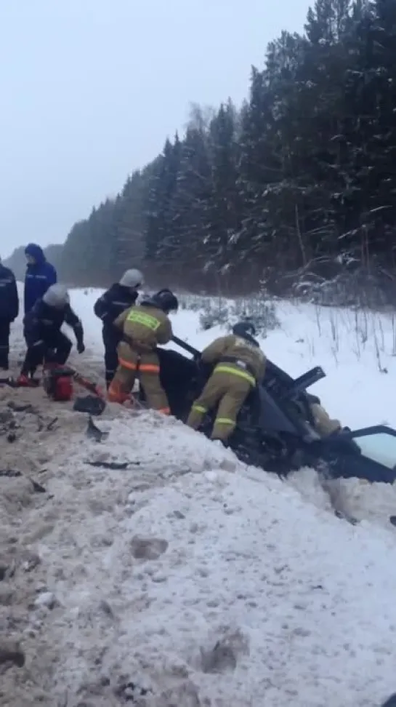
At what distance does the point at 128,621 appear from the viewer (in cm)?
308

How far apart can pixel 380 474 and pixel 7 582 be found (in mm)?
3173

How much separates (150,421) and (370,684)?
357 cm

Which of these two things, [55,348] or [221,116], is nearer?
[55,348]

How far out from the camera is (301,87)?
74.5 ft

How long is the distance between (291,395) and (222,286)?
2454 cm

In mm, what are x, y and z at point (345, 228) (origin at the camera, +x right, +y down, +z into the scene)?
(4082, -3449, 20297)

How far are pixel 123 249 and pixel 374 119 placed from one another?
4507cm

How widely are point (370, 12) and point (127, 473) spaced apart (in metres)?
18.4

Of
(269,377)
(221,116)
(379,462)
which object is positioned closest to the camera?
(379,462)

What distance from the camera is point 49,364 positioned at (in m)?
8.18

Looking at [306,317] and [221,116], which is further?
[221,116]

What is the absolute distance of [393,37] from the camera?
18.2 m

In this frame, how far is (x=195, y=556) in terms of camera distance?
3.61 metres

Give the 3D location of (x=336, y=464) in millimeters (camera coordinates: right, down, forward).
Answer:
(1103, 881, 5828)

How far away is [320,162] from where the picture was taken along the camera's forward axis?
21312mm

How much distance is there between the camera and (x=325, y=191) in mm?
20859

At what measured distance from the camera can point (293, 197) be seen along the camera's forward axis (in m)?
22.3

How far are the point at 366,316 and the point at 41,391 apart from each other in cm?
516

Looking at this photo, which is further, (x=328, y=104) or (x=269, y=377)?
(x=328, y=104)

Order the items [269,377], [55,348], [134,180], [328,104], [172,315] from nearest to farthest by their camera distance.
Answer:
[269,377], [55,348], [172,315], [328,104], [134,180]

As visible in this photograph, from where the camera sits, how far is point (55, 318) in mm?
8547

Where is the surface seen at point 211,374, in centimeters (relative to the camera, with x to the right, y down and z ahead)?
(13, 19, 672)
